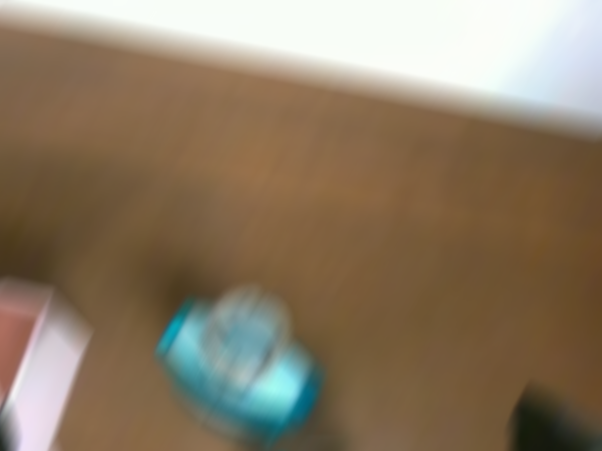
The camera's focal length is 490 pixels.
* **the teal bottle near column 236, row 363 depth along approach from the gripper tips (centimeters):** 8
